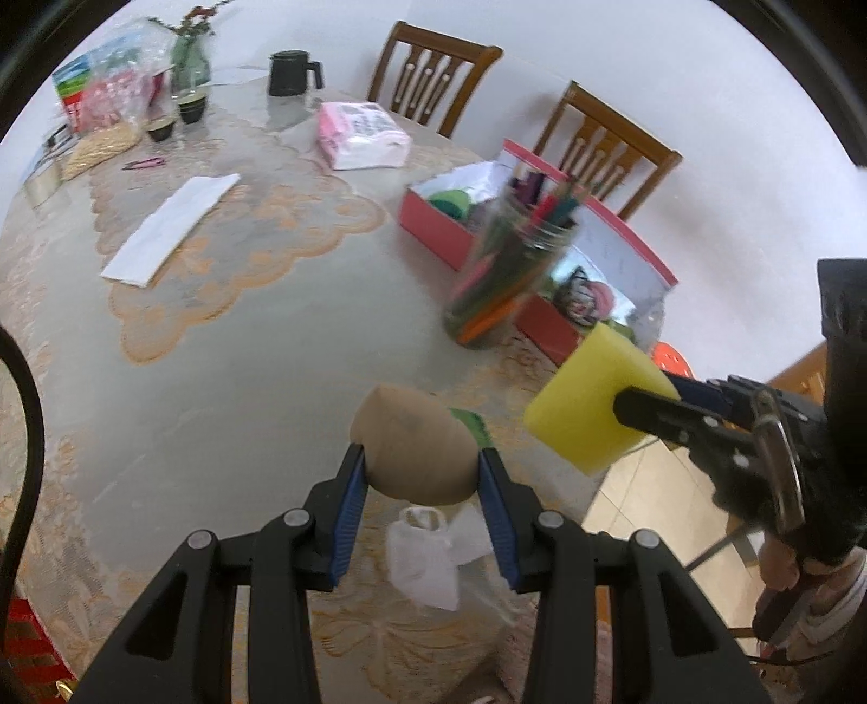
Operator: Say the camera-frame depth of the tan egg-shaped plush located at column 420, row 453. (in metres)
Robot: Around 0.107 metres
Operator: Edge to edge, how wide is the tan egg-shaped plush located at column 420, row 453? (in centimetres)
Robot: Around 4.6 centimetres
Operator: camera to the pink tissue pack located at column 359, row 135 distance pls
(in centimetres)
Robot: Around 33.8 centimetres
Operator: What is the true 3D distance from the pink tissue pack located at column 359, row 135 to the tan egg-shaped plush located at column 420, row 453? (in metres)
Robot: Around 0.404 metres
